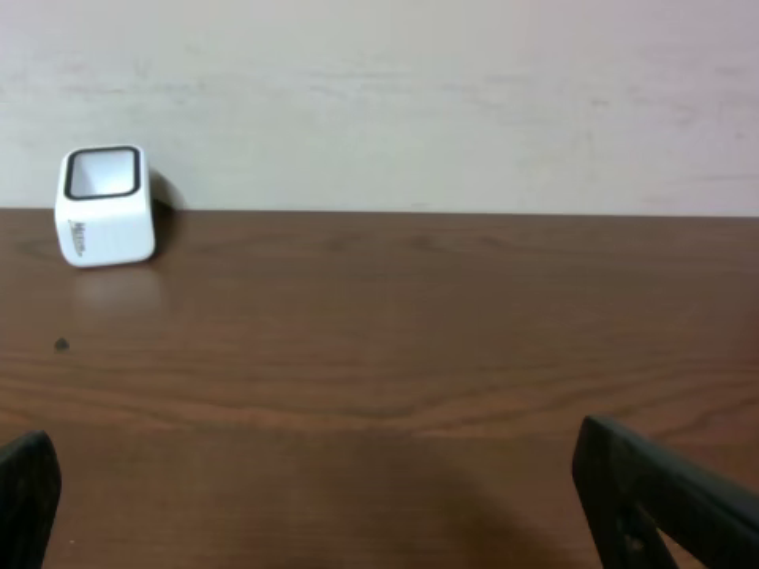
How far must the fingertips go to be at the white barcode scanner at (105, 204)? 430 mm.
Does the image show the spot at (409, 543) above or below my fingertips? Below.
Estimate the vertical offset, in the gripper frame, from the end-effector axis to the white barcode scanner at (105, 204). Down by 59 mm.
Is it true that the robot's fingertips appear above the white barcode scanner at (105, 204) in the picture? No.
